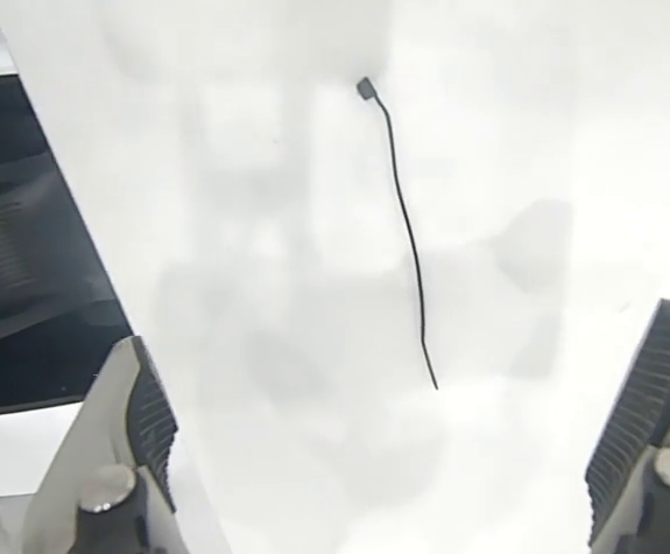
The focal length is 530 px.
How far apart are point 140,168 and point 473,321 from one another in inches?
4.18

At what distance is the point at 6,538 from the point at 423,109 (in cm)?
137.9

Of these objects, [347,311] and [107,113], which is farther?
[347,311]

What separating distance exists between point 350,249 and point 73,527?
9.6cm

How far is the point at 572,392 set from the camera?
170mm

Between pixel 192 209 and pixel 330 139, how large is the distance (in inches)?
1.71

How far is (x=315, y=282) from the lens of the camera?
0.522 ft

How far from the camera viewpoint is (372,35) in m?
0.132

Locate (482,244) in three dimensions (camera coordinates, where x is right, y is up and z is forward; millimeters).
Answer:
(45, 9, 151)

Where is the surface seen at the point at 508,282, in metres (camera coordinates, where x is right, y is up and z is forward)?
(0.055, -0.002, 0.155)

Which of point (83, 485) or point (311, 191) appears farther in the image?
point (311, 191)

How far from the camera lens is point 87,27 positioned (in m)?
0.134

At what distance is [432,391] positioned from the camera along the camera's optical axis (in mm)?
173

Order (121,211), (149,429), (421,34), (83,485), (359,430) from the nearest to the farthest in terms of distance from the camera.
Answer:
(83,485), (149,429), (421,34), (121,211), (359,430)

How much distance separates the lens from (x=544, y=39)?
0.129m

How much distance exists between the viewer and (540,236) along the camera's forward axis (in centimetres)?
14.9

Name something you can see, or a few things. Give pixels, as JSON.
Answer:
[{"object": "zip tie", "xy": [402, 222]}]

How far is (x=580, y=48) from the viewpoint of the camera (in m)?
0.129
